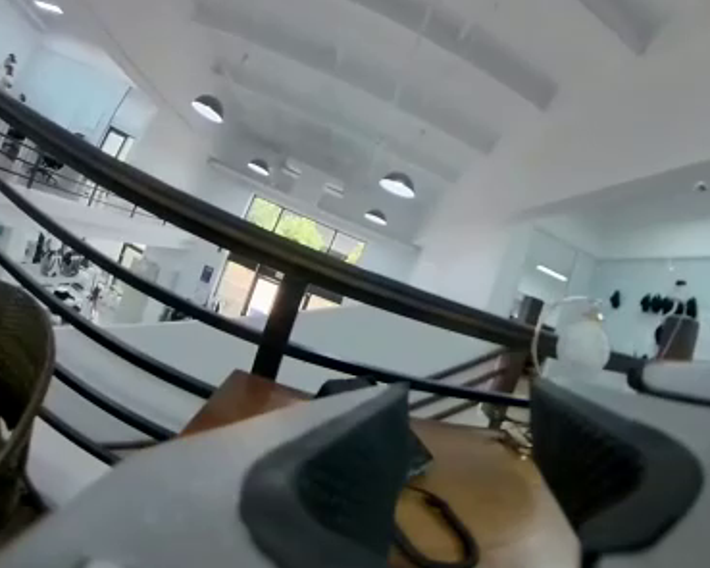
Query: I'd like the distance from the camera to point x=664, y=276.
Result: About 2.448 meters.
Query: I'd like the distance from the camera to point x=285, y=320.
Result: About 0.763 meters.
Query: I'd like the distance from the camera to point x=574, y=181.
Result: About 2.184 meters.
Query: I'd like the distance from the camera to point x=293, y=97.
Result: About 5.271 meters.
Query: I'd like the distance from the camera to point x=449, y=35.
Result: About 2.682 meters.
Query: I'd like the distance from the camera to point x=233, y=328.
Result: About 0.784 meters.
